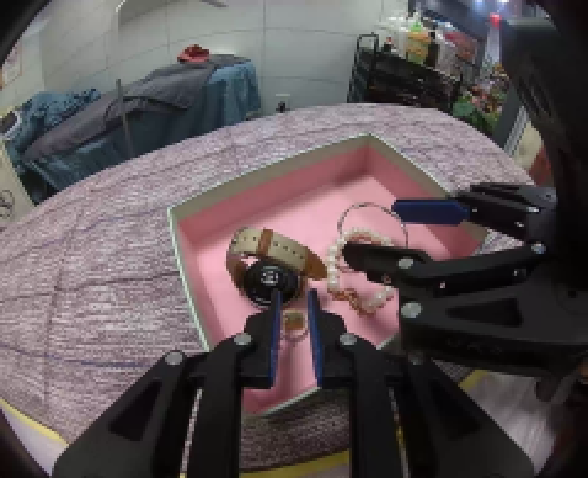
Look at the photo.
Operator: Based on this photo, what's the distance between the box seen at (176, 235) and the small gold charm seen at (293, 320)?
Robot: 9.7 cm.
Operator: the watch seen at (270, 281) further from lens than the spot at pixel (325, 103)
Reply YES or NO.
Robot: NO.
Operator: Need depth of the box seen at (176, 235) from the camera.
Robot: 13.8 cm.
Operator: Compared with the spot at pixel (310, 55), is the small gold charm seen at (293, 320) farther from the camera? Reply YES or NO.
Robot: NO.
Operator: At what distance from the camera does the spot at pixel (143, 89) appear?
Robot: 47.8 cm.
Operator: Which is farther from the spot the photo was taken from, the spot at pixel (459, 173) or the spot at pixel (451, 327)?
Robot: The spot at pixel (459, 173).
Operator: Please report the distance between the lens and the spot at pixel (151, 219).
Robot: 20.2 cm.
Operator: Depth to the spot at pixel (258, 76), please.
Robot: 101.1 cm.
